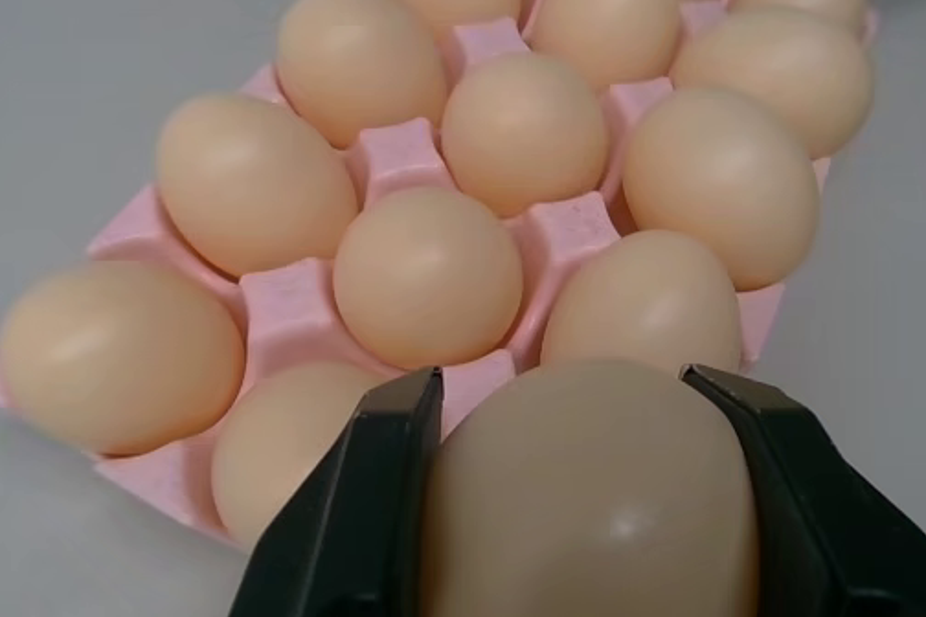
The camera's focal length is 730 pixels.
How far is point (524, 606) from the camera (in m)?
0.068
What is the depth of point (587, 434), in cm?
7.6
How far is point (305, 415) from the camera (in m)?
0.122
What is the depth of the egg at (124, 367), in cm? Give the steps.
Actual span ≈ 3.8 cm
Edges: (86, 263), (154, 449)
Span in the image = √((154 − 86)² + (449 − 263)²) = 198 px
Distance = focal length × actual span ÷ span in the image = 730 × 3.8 ÷ 198 = 14.0 cm
